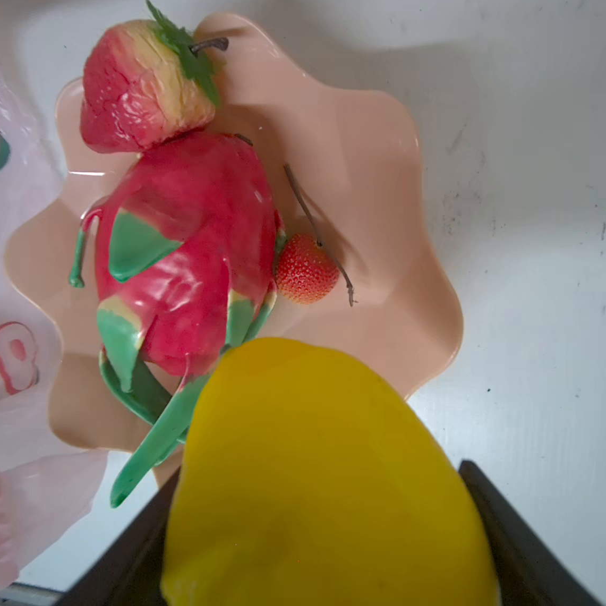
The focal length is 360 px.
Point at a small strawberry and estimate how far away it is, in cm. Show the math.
Pixel: (303, 270)
Edges: (279, 295), (324, 250)
Span in the image = √((324 - 279)² + (295 - 250)²) = 64 px
Actual span ≈ 3.7 cm
Distance from the camera = focal length × actual span / span in the image = 360 × 3.7 / 64 = 20.8 cm
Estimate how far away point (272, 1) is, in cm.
23.3
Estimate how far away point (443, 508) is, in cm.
7.1
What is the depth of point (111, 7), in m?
0.251
